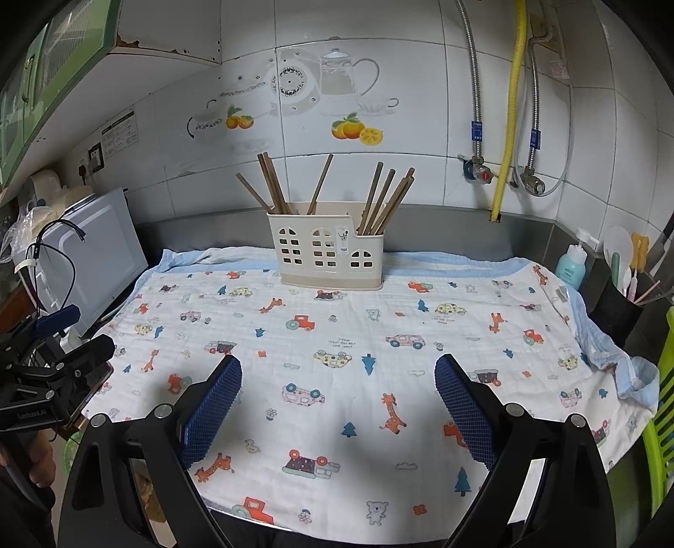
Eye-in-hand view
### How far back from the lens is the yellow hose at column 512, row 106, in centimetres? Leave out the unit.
30.7

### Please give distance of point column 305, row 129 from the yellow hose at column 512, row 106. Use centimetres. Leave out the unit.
41.3

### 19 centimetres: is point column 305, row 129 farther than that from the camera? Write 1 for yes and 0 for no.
1

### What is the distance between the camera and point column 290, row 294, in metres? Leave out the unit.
0.467

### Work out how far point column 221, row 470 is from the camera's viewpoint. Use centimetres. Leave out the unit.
21.1

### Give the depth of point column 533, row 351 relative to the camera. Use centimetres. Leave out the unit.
30.7

